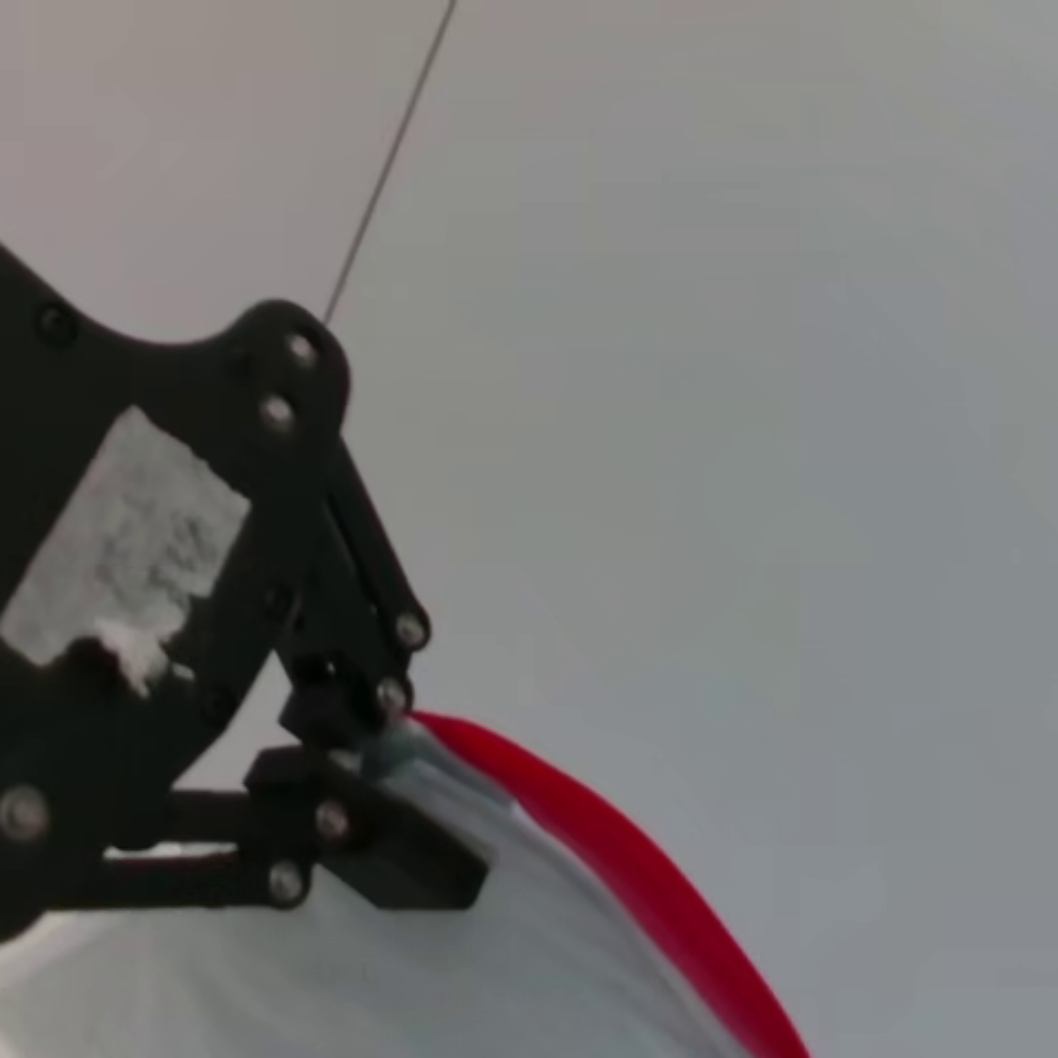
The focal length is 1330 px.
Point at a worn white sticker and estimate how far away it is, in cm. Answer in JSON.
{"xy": [122, 563], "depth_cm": 11.6}
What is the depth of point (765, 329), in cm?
37.9
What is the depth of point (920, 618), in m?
0.357
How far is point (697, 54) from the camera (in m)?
0.391
